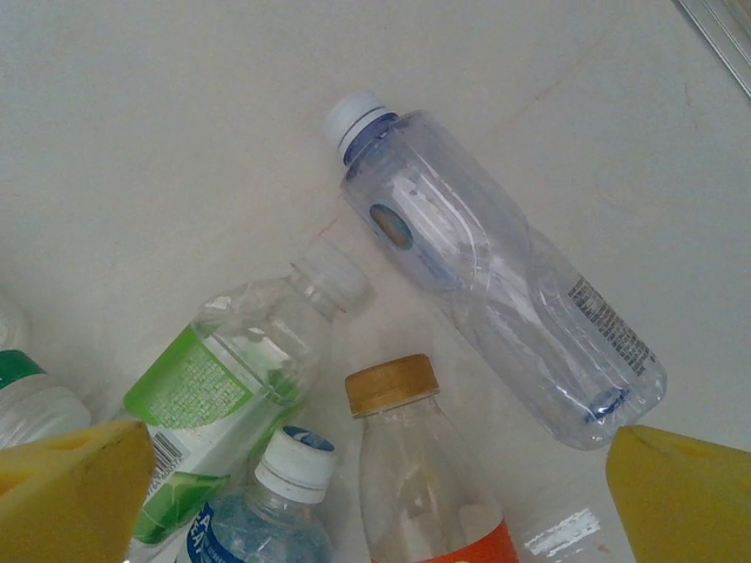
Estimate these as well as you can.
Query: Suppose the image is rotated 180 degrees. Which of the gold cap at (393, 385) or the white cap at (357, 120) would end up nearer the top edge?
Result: the gold cap
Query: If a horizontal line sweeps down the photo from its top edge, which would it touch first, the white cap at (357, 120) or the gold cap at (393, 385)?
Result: the white cap
